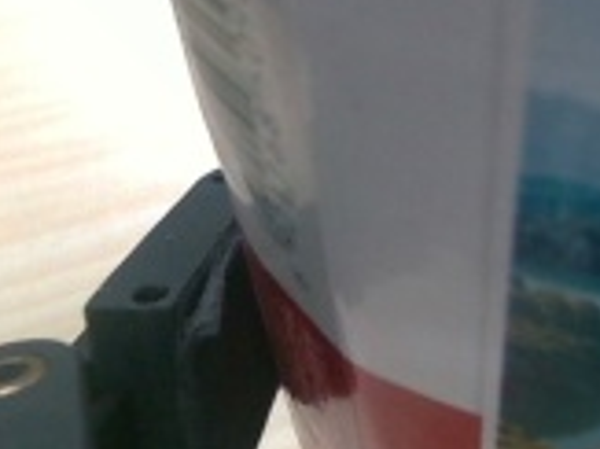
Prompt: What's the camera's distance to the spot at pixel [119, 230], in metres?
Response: That's 0.244 m.

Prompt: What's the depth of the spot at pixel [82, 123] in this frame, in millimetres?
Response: It's 274 mm away.

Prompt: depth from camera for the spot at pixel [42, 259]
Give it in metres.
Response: Looks like 0.236 m.

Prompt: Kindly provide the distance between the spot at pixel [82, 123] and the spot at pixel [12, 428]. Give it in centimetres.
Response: Looks like 21.9 cm.

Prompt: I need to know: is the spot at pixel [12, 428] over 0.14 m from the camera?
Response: No.

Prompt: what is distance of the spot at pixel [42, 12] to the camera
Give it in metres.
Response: 0.314 m or so.

